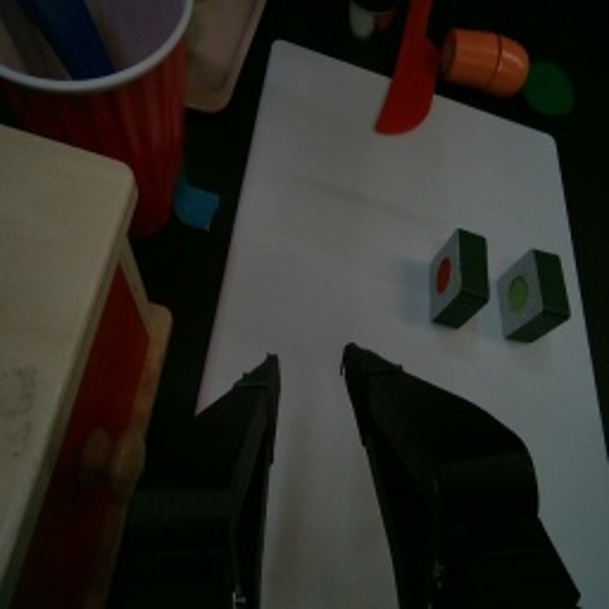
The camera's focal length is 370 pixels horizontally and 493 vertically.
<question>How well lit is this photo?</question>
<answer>The photo is dim, with much of the scene in shadow.</answer>
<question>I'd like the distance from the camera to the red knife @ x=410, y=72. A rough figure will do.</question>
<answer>In this image, the depth of the red knife @ x=410, y=72 is roughly 31 centimeters.</answer>
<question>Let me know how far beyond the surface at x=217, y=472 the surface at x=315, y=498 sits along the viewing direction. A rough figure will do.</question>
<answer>The surface at x=315, y=498 sits deeper in the scene than the surface at x=217, y=472, by 12 centimeters.</answer>
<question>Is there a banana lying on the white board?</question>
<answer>No, there isn't.</answer>
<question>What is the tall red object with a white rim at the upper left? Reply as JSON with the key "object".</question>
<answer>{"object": "cup"}</answer>
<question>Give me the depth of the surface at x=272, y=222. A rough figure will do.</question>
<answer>The depth of the surface at x=272, y=222 is 24 centimeters.</answer>
